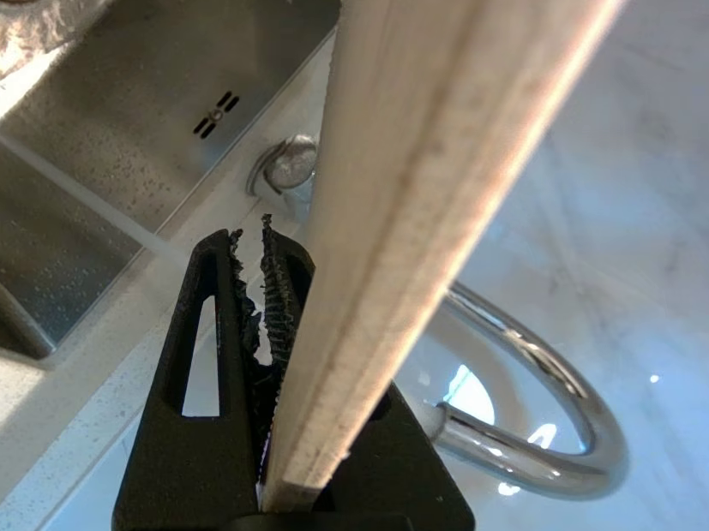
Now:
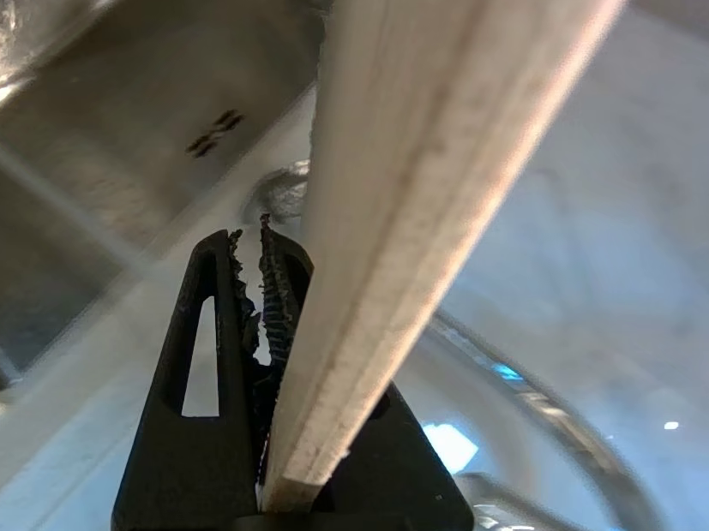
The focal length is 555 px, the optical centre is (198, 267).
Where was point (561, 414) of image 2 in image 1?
[539, 350]
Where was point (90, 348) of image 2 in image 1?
[117, 317]
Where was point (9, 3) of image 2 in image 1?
[19, 10]
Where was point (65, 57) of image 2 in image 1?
[75, 54]
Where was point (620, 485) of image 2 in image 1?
[588, 405]
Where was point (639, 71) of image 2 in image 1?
[631, 16]
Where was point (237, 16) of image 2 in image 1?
[231, 0]
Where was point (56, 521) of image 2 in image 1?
[99, 470]
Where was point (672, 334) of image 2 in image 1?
[659, 272]
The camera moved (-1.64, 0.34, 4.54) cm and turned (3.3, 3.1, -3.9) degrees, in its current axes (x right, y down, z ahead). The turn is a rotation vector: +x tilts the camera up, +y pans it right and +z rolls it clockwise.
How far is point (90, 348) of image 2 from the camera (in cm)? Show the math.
Match in image 1: (117, 317)
Lens distortion: small
Without the rotation = (117, 317) rotated by (-3.3, -3.1, 3.9) degrees = (81, 343)
Parallax in x = 81 - 90 = -9 px, too small to triangulate
Estimated depth ≈ 41.7 cm
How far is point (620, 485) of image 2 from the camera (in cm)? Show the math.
Match in image 1: (588, 405)
Lens distortion: too large to triangulate
Estimated depth ≈ 31.4 cm
